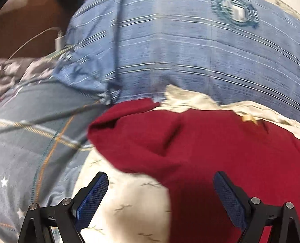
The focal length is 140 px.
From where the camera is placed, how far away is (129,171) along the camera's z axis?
0.200 metres

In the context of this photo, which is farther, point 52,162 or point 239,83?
point 239,83

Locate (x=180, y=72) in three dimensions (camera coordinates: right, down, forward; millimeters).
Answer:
(83, -141, 369)

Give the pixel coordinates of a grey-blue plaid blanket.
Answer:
[26,142]

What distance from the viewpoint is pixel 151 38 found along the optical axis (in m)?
0.353

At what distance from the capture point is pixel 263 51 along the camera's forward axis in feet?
0.940

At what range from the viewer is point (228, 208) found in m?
0.066

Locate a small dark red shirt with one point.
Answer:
(215,147)

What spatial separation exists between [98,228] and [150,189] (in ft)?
0.311

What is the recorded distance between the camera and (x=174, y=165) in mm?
184

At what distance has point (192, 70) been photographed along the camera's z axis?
0.361 m

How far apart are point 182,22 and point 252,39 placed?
9.06 inches

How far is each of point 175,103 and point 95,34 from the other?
350 mm

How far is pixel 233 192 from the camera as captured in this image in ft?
0.215

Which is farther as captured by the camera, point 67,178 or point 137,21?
point 137,21

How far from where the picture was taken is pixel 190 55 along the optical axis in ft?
1.147

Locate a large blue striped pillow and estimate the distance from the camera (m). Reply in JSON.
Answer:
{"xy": [193, 49], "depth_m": 0.343}

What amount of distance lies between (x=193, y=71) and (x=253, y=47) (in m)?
0.233

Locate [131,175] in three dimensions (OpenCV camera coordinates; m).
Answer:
(-0.031, 0.083, 0.199)

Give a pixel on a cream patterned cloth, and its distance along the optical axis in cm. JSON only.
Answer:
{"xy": [126, 215], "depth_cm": 14.5}

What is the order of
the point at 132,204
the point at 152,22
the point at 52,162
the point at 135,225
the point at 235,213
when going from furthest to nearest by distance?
the point at 152,22 > the point at 52,162 > the point at 132,204 > the point at 135,225 > the point at 235,213
